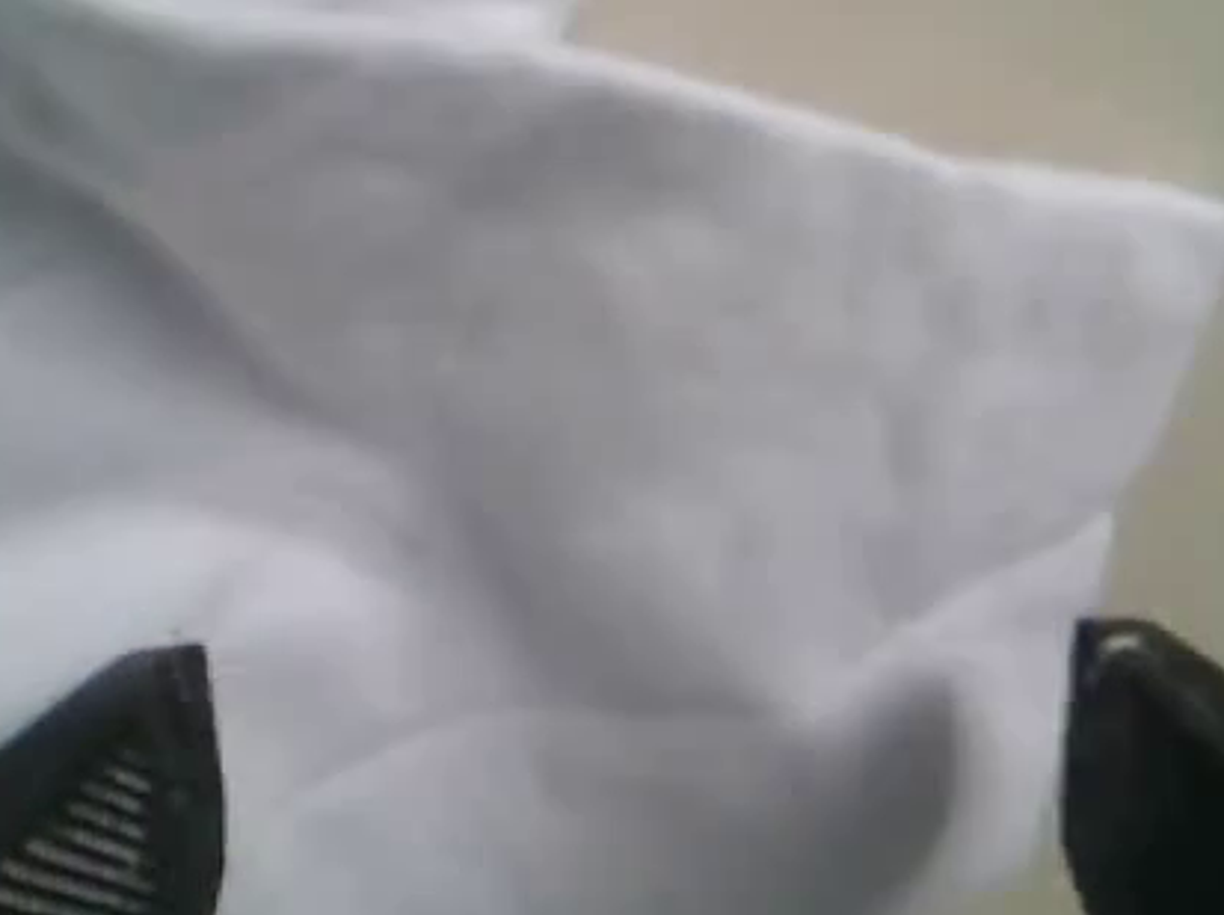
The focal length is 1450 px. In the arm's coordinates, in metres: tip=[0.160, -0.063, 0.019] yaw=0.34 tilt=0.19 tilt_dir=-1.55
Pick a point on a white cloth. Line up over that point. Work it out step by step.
White cloth: pixel (620, 454)
Going straight down, the gripper lands at: (654, 523)
Error right in the picture ≈ -0.003 m
Error up in the picture ≈ 0.007 m
Picture right, in the arm's axes = (cos(yaw), sin(yaw)) = (cos(0.34), sin(0.34)) = (0.943, 0.333)
Picture up, in the arm's axes = (-sin(yaw), cos(yaw)) = (-0.333, 0.943)
Move = error right · picture right + error up · picture up = -0.003 · (0.943, 0.333) + 0.007 · (-0.333, 0.943) = (-0.005, 0.006) m
New position = tip + move = (0.160, -0.063) + (-0.005, 0.006) = (0.155, -0.057) m
Length of the move = √((-0.005)² + 0.006²) = 0.008 m
Lined up to begin with (within 0.02 m)? 0.008 < 0.02, so yes
